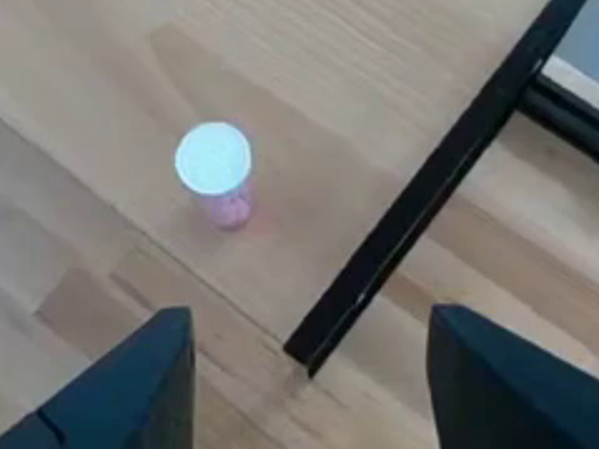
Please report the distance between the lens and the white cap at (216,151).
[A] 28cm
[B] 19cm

A

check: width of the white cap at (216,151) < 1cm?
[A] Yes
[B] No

B

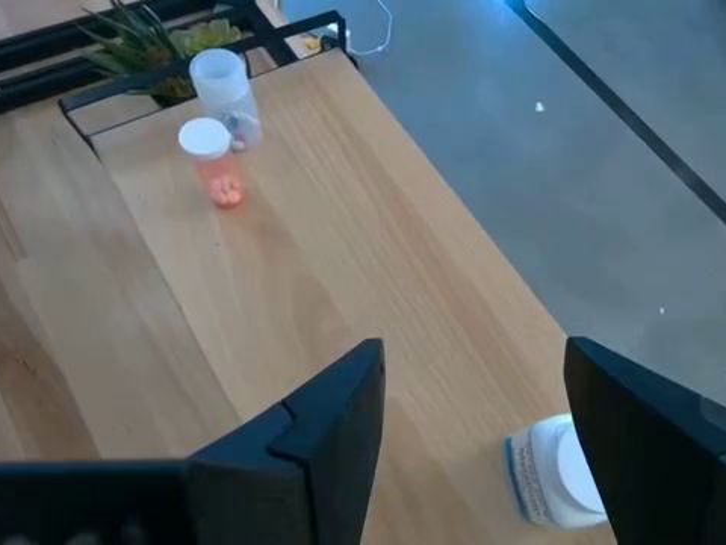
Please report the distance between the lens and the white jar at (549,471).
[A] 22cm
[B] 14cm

A

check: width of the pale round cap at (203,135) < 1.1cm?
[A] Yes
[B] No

B

